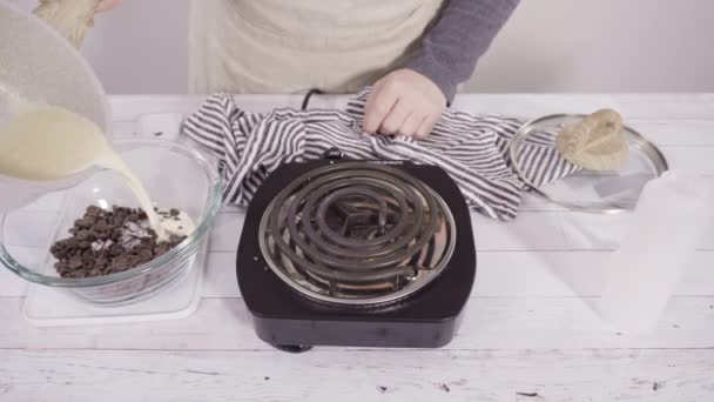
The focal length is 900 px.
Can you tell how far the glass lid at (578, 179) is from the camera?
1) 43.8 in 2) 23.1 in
1)
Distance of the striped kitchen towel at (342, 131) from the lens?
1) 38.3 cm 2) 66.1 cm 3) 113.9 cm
3)
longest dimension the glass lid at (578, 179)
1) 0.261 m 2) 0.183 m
2)
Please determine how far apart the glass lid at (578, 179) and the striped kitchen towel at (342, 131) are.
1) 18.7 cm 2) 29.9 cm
2)
